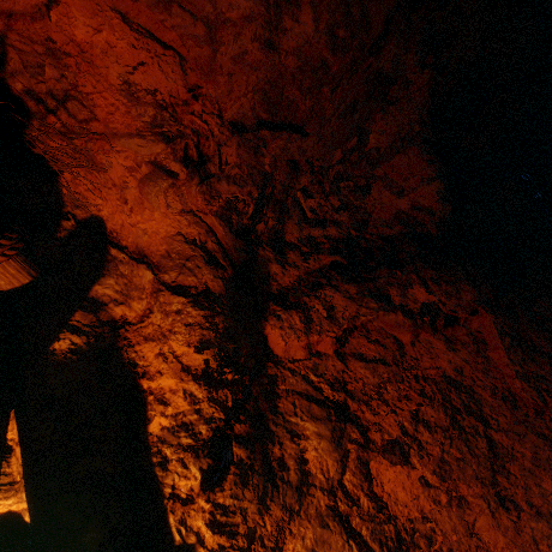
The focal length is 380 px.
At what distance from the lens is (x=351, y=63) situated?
8.85ft

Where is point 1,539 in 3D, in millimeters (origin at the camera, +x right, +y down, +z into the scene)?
(-1712, 1662, 2419)

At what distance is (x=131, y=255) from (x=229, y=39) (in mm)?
1586

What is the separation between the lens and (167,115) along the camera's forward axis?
8.24ft

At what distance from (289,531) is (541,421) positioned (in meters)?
1.86

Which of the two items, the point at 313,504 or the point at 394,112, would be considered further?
the point at 394,112

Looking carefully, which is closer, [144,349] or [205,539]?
[205,539]

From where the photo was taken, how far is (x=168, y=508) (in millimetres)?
2368

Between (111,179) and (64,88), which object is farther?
(111,179)

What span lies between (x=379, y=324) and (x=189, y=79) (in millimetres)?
2089

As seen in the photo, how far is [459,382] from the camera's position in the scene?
104 inches

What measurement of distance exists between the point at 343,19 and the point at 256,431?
272cm

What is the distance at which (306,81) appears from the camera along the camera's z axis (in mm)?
2711

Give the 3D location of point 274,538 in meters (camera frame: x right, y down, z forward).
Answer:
(-0.01, 1.68, 2.33)

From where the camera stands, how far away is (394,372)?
273cm

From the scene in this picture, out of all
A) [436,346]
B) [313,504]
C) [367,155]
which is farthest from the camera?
[367,155]

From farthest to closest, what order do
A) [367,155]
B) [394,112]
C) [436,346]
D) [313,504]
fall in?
1. [367,155]
2. [394,112]
3. [436,346]
4. [313,504]

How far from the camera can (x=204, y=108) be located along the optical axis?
261cm

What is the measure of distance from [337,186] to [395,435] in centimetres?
207

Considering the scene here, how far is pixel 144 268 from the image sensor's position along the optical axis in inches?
116

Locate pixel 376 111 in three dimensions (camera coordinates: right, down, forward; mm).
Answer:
(795, -1274, 3073)

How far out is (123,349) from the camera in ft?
9.44

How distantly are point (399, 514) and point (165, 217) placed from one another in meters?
2.56
